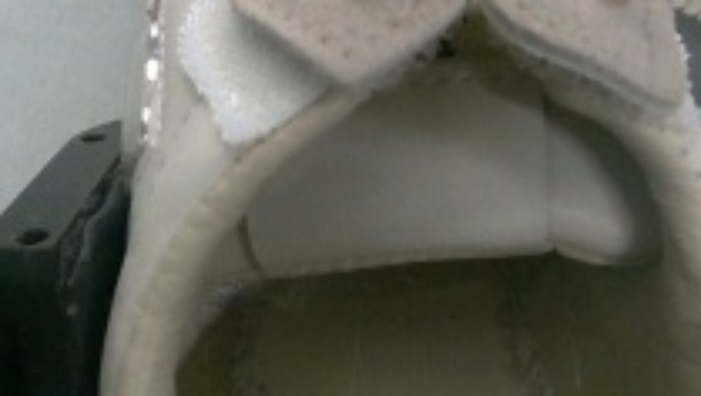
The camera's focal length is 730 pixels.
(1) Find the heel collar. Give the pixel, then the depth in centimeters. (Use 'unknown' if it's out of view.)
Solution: column 152, row 360, 6.7 centimeters
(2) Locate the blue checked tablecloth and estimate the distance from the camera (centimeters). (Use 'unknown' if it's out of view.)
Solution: unknown
